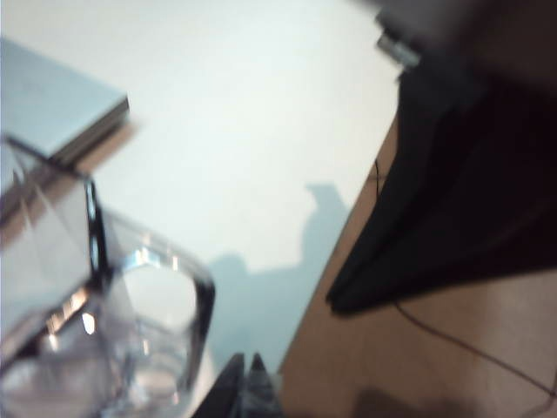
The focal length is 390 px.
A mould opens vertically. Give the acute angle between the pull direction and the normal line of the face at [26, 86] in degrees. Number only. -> 1
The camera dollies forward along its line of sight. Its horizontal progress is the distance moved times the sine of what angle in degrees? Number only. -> 38
